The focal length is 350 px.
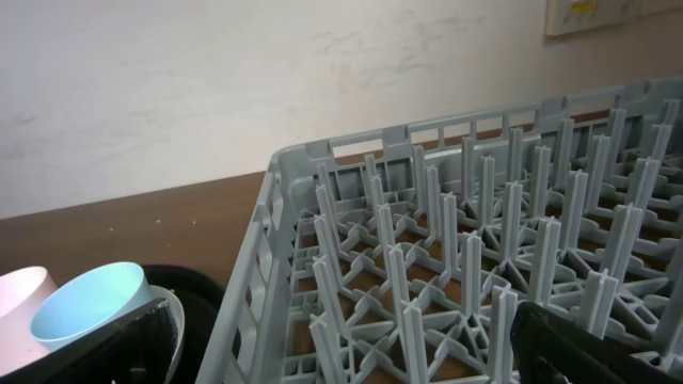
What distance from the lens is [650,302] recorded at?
248 mm

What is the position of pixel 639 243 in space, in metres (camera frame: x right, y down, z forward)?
(0.265, 0.046, 0.302)

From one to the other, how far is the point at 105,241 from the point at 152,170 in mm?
164

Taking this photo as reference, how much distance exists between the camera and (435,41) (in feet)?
1.80

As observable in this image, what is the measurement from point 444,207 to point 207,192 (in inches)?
17.67

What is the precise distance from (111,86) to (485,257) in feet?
2.02

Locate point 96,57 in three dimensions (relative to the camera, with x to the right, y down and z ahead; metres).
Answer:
(-0.385, -0.213, 0.546)

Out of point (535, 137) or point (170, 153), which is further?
point (170, 153)

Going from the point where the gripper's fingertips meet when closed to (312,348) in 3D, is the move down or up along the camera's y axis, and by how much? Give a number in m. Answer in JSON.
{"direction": "down", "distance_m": 0.093}

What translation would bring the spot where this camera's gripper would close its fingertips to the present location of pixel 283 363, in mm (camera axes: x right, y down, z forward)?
(-41, 94, 164)

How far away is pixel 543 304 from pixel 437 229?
0.12m

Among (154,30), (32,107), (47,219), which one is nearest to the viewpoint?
(154,30)

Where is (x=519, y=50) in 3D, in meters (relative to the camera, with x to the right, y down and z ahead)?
(0.294, -0.229, 0.559)

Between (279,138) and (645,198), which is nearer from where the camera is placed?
(645,198)

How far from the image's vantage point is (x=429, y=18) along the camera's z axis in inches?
20.97

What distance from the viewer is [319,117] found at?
1.967ft

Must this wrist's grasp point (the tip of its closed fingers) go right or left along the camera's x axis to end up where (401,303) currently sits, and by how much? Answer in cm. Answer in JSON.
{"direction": "right", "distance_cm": 4.5}

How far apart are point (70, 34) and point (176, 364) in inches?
21.11

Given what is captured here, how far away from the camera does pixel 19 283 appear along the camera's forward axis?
302mm

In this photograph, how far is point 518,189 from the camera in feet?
0.93

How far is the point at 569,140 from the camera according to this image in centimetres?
38.3

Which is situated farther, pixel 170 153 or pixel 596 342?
pixel 170 153

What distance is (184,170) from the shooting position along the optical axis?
25.17 inches

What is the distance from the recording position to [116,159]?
627 mm

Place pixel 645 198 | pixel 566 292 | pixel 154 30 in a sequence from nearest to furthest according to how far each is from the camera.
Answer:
pixel 566 292 → pixel 645 198 → pixel 154 30

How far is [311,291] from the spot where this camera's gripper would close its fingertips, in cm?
23.8

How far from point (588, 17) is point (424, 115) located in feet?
0.94
